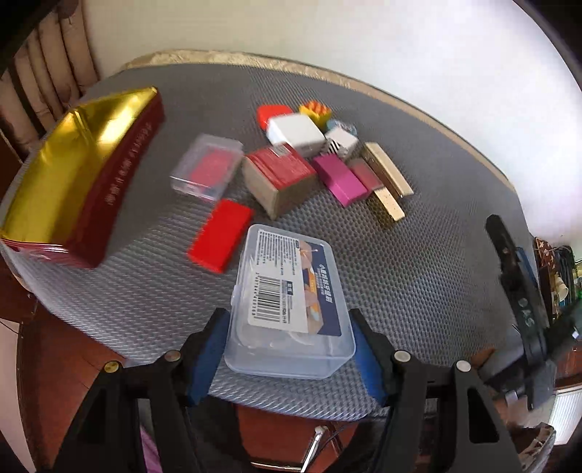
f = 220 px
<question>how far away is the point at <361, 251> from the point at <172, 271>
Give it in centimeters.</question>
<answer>Around 20 cm.</answer>
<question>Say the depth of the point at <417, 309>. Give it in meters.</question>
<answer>Roughly 0.23 m.</answer>
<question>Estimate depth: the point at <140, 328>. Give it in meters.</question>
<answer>0.18 m.</answer>
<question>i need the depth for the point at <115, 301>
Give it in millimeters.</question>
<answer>The camera is 178 mm from the point at <115, 301>.</answer>
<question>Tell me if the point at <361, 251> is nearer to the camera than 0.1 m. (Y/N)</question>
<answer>N</answer>
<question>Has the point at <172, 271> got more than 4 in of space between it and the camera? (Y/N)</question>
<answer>Y</answer>
